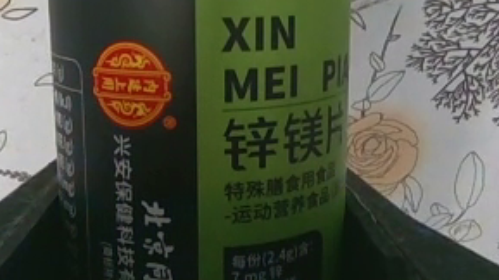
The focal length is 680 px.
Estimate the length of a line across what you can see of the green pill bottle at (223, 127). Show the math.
Physical span ≈ 4.4 cm
Endpoints: (56, 127), (346, 127)
Span in the image = 346 - 56 = 290 px
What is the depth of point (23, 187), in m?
0.122
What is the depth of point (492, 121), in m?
0.185
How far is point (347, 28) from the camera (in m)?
0.105
